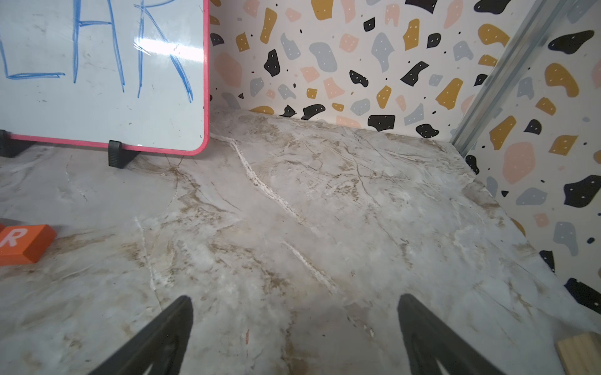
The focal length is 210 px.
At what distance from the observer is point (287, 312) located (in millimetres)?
174

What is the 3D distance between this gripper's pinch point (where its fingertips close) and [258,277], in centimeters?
10.7

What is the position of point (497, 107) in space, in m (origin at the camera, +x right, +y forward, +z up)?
(0.367, 0.383, 0.134)

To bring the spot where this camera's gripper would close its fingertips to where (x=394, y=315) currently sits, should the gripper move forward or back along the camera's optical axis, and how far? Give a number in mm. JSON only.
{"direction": "forward", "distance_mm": 86}

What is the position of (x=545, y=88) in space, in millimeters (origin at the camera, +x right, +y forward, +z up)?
(372, 315, 136)

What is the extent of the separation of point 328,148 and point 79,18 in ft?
1.146

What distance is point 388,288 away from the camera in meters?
0.197

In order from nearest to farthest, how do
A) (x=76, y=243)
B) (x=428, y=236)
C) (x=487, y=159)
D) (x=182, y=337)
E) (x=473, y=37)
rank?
(x=182, y=337) → (x=76, y=243) → (x=428, y=236) → (x=473, y=37) → (x=487, y=159)

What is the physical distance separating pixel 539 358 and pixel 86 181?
476mm

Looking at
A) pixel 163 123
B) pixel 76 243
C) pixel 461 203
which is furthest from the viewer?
pixel 461 203

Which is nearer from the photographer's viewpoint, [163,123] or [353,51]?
[163,123]

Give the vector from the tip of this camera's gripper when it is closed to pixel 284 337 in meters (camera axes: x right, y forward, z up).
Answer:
(-0.010, 0.066, -0.058)

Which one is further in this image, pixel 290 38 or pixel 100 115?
pixel 290 38

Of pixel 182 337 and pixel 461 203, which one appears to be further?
pixel 461 203

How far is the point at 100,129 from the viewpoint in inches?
10.52

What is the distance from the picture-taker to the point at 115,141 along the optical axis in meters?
0.263

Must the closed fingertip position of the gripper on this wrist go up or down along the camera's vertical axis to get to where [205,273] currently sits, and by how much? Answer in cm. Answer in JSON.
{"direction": "down", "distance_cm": 2.3}

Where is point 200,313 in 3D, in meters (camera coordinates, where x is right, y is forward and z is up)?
(-0.076, 0.167, -0.094)

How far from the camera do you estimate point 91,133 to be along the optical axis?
268 millimetres

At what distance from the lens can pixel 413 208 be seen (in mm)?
278

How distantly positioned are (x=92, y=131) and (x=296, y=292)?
312mm

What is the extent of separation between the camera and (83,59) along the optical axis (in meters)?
0.251

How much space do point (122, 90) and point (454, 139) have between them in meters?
0.585

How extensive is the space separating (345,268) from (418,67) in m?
0.378

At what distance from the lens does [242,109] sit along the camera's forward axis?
0.476 m

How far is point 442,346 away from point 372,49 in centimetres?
43.0

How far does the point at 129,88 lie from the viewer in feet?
0.852
